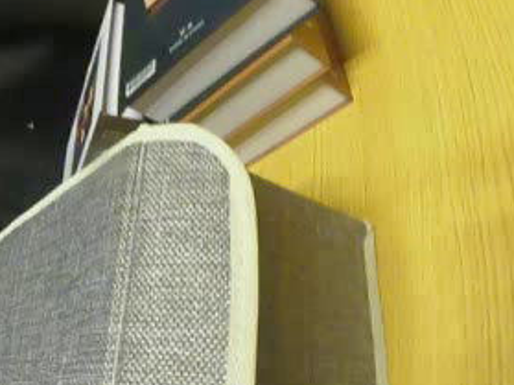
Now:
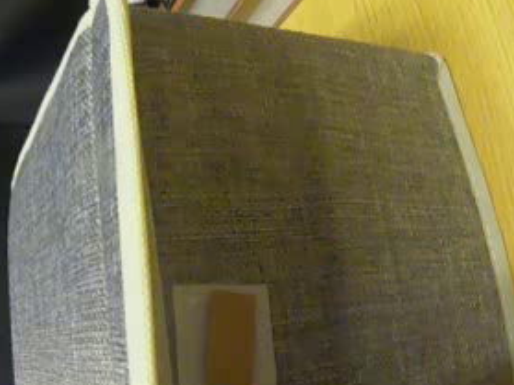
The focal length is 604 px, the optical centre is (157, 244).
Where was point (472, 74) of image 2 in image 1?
[392, 244]
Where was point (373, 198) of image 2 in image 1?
[296, 318]
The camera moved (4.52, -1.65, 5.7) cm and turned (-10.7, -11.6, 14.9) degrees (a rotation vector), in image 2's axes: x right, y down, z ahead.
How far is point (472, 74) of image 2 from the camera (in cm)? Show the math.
Same point in image 1: (392, 244)
Lens distortion: too large to triangulate
Estimated depth ≈ 25.0 cm
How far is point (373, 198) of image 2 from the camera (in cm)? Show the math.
Same point in image 1: (296, 318)
Lens distortion: too large to triangulate
Estimated depth ≈ 20.1 cm
